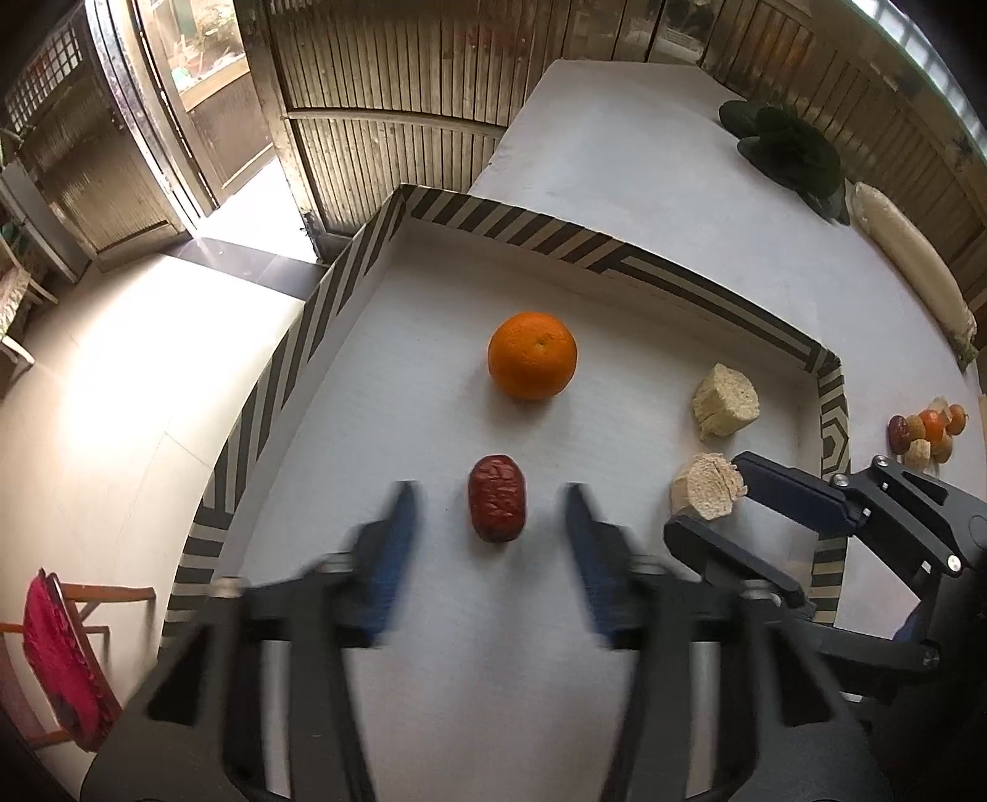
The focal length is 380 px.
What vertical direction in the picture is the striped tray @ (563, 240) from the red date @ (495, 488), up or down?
up
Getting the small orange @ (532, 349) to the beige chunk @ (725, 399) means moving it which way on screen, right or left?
right
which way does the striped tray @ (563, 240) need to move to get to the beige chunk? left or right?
right
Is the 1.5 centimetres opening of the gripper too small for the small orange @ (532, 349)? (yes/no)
yes
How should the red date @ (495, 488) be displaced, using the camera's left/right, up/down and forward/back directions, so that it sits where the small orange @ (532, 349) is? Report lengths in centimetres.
right 1.3 / up 4.4 / forward 0.8
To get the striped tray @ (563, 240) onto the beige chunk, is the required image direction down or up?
down
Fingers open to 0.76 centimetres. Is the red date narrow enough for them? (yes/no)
no
